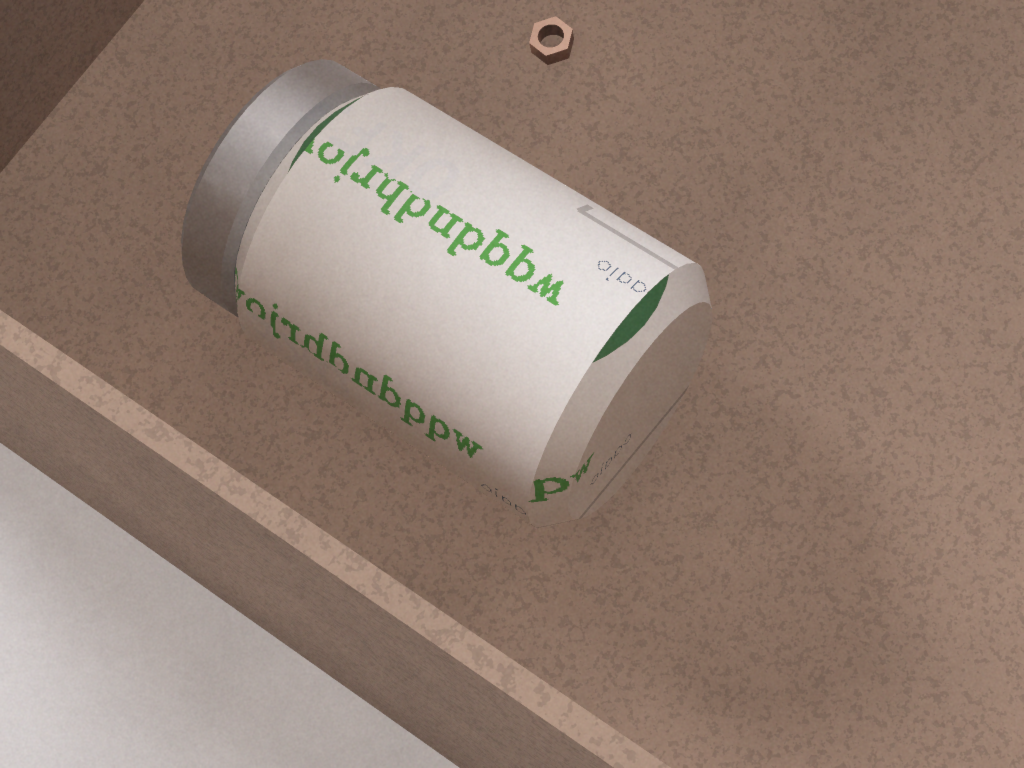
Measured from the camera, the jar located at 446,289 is 17.0 inches away.
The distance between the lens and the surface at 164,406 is 19.7 inches.
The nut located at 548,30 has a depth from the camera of 20.5 inches.
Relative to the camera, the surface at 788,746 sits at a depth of 17.9 inches.
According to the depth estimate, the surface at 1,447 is 19.9 inches from the camera.
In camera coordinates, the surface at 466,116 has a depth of 20.4 inches.
